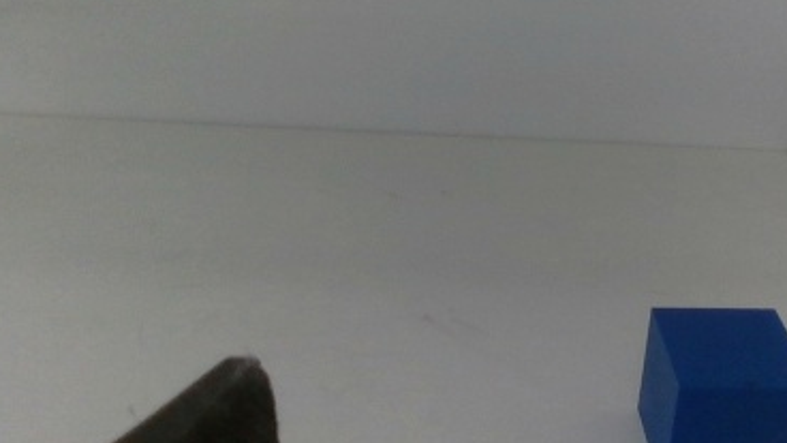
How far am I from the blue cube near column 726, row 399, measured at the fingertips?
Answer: around 0.229 m
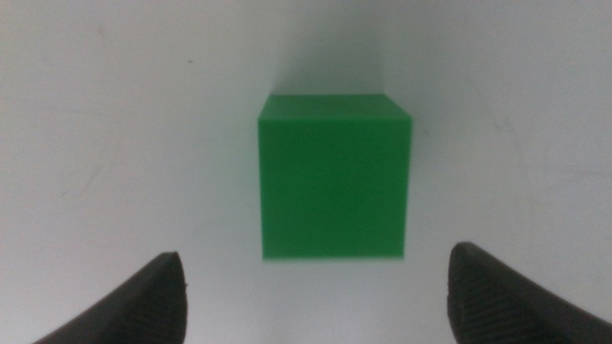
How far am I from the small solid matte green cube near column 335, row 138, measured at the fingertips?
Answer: around 0.041 m
